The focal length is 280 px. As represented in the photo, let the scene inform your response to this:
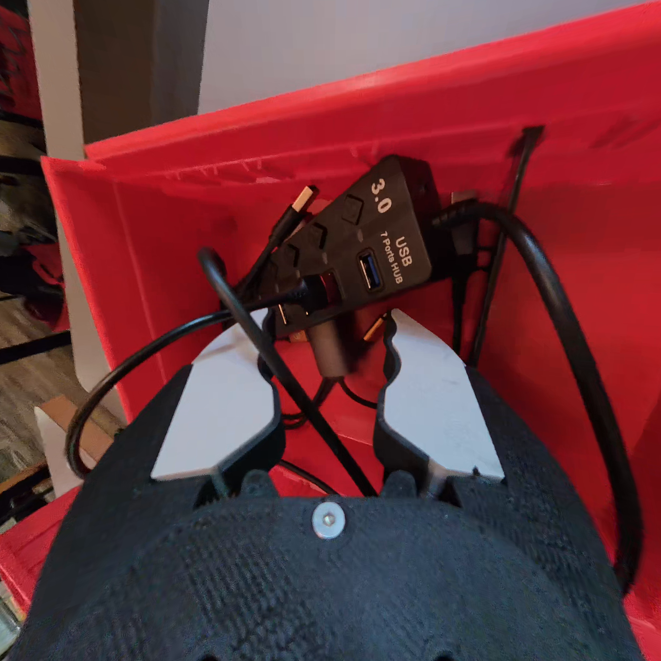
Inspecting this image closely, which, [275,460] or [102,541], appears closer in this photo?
[102,541]

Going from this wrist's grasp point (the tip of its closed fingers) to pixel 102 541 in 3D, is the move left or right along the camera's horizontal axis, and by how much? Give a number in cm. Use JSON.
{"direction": "left", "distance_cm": 4.1}

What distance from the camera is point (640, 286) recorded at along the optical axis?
0.127 meters

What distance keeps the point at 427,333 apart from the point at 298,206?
8.4cm

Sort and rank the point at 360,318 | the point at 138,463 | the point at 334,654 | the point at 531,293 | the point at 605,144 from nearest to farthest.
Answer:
the point at 334,654, the point at 138,463, the point at 605,144, the point at 531,293, the point at 360,318

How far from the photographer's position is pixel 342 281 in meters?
0.120

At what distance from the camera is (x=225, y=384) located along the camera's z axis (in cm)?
8.4

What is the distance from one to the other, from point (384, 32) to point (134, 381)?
23.9 centimetres

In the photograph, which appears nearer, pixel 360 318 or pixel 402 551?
pixel 402 551

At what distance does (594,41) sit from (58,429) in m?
0.589

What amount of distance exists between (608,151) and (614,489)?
101 millimetres

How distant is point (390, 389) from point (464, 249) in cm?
8.7

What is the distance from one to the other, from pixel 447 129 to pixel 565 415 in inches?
6.49

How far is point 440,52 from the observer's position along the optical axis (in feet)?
0.438

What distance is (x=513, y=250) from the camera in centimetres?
14.4

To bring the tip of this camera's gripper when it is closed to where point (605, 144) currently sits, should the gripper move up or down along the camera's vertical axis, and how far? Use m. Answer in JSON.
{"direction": "up", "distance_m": 0.047}

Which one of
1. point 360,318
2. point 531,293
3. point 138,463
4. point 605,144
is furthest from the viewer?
point 360,318

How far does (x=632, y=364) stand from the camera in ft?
0.449

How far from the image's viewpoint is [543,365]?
6.05 inches

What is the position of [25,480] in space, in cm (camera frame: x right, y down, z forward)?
(-239.0, 117.2, 217.2)

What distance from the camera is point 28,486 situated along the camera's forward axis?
2196 millimetres

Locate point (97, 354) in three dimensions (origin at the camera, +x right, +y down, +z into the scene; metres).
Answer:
(-0.325, 0.033, 0.387)

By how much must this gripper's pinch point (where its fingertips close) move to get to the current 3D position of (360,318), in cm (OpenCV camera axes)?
(2.2, 0.1, 5.0)

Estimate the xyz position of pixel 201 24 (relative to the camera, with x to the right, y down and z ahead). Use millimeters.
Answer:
(-83, -196, 177)

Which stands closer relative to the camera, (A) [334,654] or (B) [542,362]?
(A) [334,654]

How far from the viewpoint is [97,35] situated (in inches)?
8.43

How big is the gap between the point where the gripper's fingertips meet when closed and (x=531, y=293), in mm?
106
